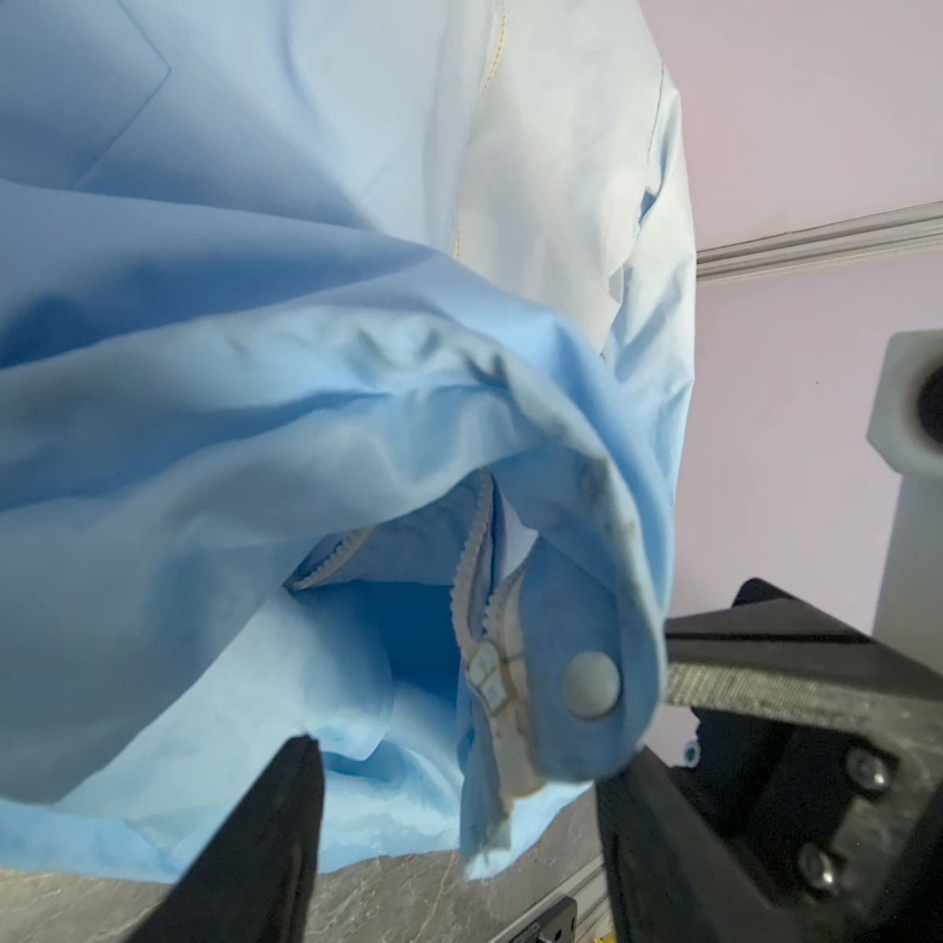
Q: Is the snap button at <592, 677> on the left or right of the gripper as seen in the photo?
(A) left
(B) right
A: (B) right
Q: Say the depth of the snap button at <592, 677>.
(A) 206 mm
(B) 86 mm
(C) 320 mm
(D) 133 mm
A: (B) 86 mm
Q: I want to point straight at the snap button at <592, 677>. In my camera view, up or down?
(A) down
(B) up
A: (B) up
